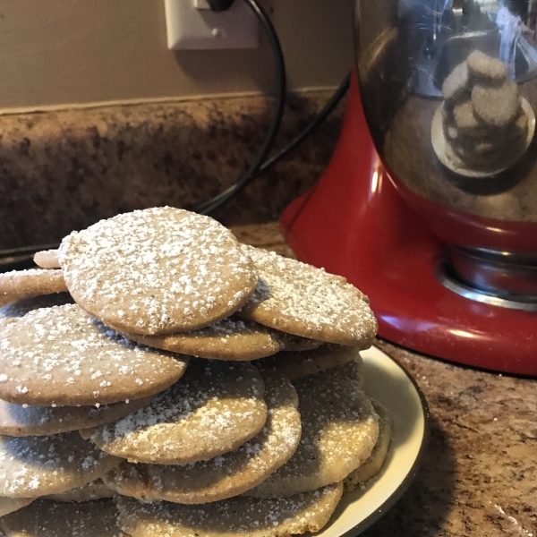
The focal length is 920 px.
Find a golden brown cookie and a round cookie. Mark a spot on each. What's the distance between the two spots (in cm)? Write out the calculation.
Golden brown cookie: at (157, 271), depth ≈ 35.0 cm
Round cookie: at (225, 464), depth ≈ 33.1 cm
Difference in the image plane ≈ 7.4 cm
Depth difference = 35.0 - 33.1 = 1.9 cm
Straight-line distance = √(difference in the image plane² + depth difference²) = √(7.4² + 1.9²) = 7.6 cm
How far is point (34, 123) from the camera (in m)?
0.538
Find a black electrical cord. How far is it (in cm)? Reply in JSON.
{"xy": [311, 124], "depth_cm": 60.0}
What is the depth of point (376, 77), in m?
0.459
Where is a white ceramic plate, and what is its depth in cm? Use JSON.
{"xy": [399, 451], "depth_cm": 37.3}
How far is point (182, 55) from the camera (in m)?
0.563
